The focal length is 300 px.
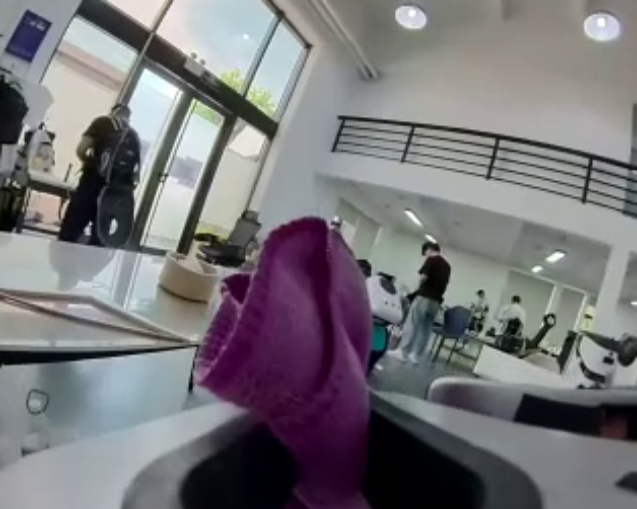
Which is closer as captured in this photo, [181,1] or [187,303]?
[187,303]

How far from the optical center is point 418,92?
536.9cm

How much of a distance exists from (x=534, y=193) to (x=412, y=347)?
3.04m

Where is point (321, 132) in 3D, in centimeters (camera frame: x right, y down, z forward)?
(5.8, -242.8, 583.8)

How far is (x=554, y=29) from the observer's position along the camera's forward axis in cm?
407.0

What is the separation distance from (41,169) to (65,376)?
299.6 centimetres

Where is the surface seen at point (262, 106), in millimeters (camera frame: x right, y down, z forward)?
(-975, -2575, 4957)

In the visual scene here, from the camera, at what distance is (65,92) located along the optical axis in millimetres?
2560

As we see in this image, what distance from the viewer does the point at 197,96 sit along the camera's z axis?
154.32 inches

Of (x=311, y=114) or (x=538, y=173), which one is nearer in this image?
(x=538, y=173)

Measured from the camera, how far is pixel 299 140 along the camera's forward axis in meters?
5.46

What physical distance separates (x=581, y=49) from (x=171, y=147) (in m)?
7.17

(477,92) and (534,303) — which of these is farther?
(534,303)

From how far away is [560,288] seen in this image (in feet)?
21.59

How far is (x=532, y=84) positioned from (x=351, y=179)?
149.05 inches

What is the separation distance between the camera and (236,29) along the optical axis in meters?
3.97

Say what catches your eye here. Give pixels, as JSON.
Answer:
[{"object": "cloth", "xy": [305, 355]}]

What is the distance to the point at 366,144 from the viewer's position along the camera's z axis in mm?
5767
